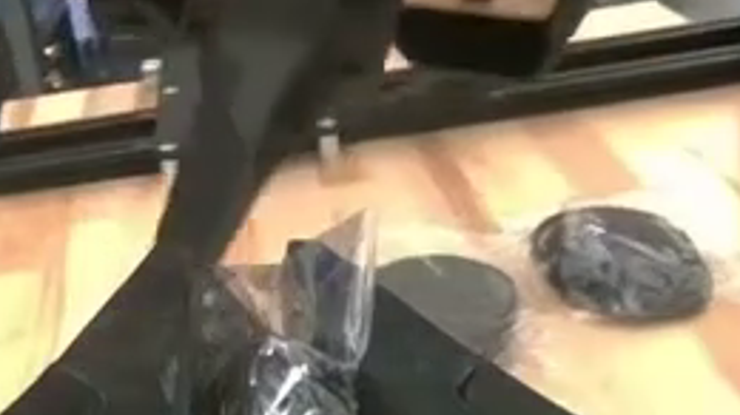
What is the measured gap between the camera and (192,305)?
87mm

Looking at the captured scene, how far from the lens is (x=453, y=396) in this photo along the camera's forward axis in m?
0.073

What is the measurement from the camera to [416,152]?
24.73 inches

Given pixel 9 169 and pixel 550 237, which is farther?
pixel 9 169

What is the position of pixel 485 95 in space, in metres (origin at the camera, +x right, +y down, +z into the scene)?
(0.075, -0.077, 0.654)

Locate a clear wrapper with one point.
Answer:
[277,396]

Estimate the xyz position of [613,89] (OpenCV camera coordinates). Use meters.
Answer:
(0.160, -0.082, 0.669)

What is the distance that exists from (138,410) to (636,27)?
2.393ft

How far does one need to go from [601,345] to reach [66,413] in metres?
0.404

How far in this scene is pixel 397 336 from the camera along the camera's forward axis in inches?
3.29

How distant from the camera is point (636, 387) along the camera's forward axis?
1.383 ft

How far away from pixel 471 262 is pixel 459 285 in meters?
0.021

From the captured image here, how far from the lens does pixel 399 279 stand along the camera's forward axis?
481mm

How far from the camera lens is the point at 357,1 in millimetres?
164

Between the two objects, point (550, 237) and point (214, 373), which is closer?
point (214, 373)

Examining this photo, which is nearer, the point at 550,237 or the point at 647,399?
the point at 647,399

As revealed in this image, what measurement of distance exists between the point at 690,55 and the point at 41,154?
0.461 meters

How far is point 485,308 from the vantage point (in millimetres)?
460
